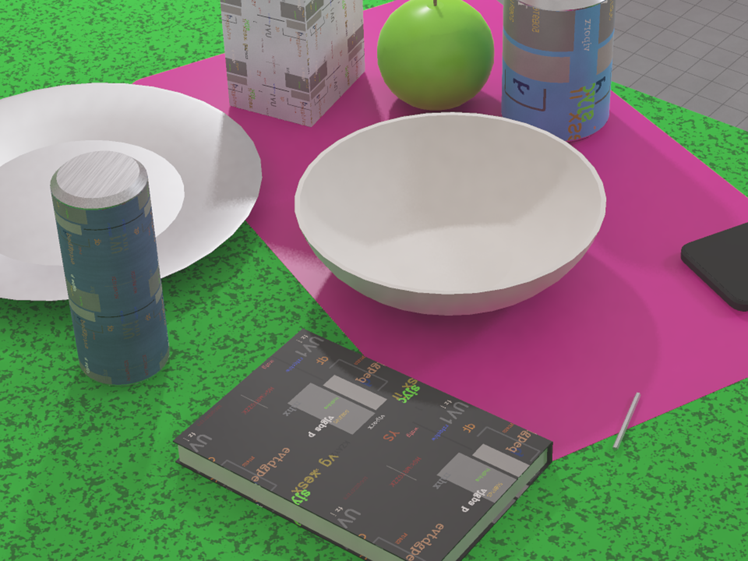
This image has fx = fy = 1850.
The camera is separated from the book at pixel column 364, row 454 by one hundred centimetres.
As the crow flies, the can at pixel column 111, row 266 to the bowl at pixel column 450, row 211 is twenty-six centimetres.
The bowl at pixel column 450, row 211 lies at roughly one hundred nineteen centimetres from the camera.
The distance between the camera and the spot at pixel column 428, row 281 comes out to one hundred thirteen centimetres.
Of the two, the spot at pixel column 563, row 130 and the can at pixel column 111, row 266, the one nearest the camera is the can at pixel column 111, row 266.
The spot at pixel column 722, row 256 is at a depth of one hundred fourteen centimetres.
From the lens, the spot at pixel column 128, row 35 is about one hundred thirty-nine centimetres away.
